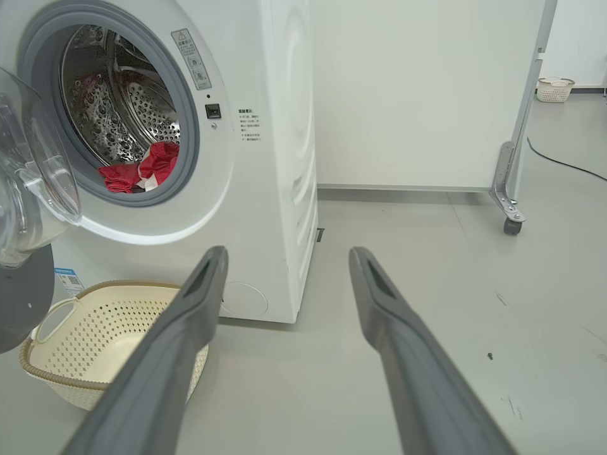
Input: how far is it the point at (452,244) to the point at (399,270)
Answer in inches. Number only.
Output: 8.0
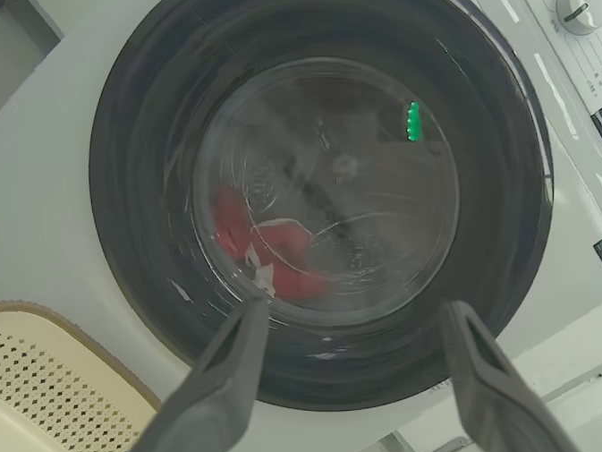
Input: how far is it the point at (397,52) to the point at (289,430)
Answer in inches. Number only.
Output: 18.1
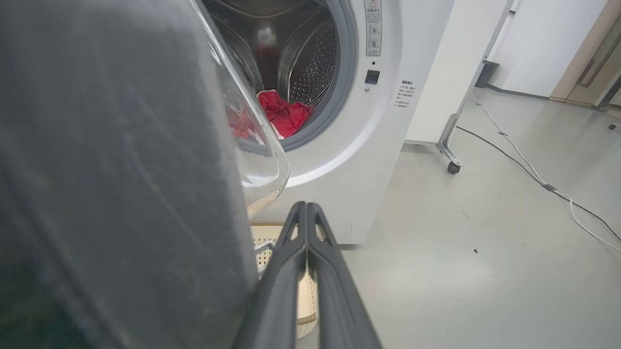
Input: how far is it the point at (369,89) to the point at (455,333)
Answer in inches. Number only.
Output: 22.1
